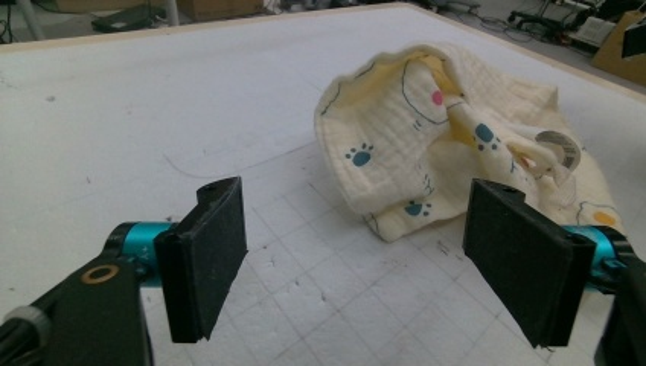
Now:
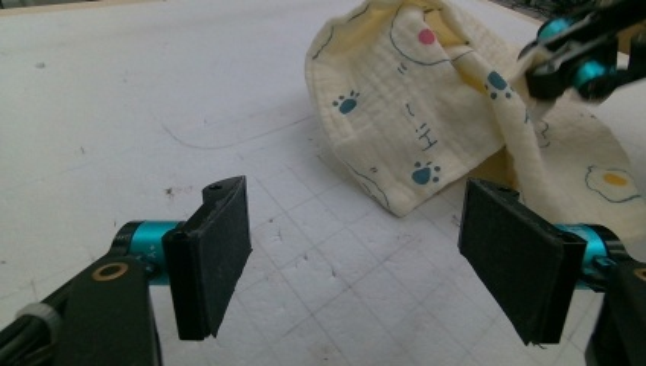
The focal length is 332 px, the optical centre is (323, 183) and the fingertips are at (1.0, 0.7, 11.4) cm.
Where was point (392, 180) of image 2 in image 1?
[384, 208]
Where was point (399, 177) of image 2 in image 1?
[392, 207]
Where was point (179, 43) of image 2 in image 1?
[181, 76]
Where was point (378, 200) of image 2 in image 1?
[369, 225]
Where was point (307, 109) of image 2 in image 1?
[301, 139]
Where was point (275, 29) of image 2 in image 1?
[274, 63]
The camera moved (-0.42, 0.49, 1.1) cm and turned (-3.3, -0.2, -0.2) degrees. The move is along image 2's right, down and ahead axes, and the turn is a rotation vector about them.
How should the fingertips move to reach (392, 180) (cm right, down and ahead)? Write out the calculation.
In image 1: (384, 208)
Lens distortion: small
Corrected for the turn = (384, 208) rotated by (3.3, 0.2, 0.2) degrees = (385, 189)
Parallax in y = 189 − 180 = 9 px, too small to triangulate
Depth ≈ 17.5 cm
Right of the camera = (x − centre x) × depth ÷ focal length = (392 − 323) × 17.5 ÷ 332 = 3.6 cm
Down from the camera = (y − centre y) × depth ÷ focal length = (180 − 183) × 17.5 ÷ 332 = -0.2 cm
Offset = (right, down, depth) − fingertips = (3.6, -0.2, 17.5) − (1.0, 0.7, 11.4) = (2.6, -0.9, 6.1) cm
If I closed now, would that point be between the fingertips? no
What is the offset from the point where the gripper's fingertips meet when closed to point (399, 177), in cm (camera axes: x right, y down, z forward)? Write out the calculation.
In image 1: (392, 207)
Lens distortion: small, but the point shifts too little to triangulate reliably
Depth ≈ 17.5 cm
Right of the camera = (x − centre x) × depth ÷ focal length = (399 − 323) × 17.5 ÷ 332 = 4.0 cm
Down from the camera = (y − centre y) × depth ÷ focal length = (177 − 183) × 17.5 ÷ 332 = -0.3 cm
Offset = (right, down, depth) − fingertips = (4.0, -0.3, 17.5) − (1.0, 0.7, 11.4) = (3.0, -1.0, 6.1) cm
If I closed now, would that point be between the fingertips? no
